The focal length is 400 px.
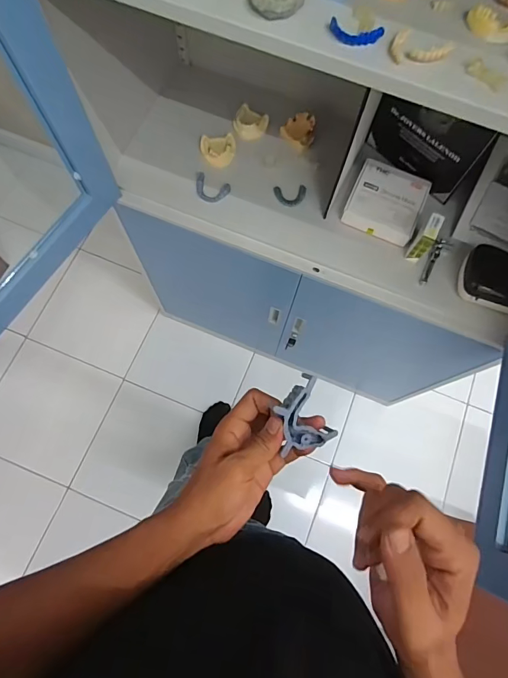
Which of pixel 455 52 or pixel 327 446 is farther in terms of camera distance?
pixel 327 446

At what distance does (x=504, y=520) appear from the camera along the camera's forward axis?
24.24 inches

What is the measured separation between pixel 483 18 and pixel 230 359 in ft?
3.90

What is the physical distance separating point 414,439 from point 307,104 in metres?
1.20

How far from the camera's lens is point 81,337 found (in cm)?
146.4

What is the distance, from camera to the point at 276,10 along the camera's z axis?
16.60 inches

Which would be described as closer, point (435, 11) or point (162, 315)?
point (435, 11)

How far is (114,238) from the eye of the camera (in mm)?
1441

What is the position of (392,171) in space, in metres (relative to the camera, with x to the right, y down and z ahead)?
(0.275, -0.333, 0.805)

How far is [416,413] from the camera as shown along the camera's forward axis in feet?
5.03

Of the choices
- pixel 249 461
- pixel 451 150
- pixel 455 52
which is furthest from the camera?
pixel 451 150

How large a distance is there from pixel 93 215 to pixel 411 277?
62.1 cm

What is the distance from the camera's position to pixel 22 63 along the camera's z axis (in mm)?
519

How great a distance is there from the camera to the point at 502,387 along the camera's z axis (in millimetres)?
706

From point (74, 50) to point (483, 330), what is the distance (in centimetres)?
83.3

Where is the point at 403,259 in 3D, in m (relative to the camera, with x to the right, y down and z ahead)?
(0.292, -0.155, 0.789)

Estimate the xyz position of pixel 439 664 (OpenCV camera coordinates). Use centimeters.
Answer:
(13.2, 23.1, 28.7)

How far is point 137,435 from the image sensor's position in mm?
1458

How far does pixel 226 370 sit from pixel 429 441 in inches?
31.01

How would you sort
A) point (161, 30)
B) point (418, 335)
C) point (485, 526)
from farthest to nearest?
point (418, 335) → point (161, 30) → point (485, 526)

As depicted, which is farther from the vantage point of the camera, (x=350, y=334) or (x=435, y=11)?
(x=350, y=334)

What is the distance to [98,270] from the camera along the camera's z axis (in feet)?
4.78

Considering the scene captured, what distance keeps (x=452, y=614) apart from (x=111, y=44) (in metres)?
1.06
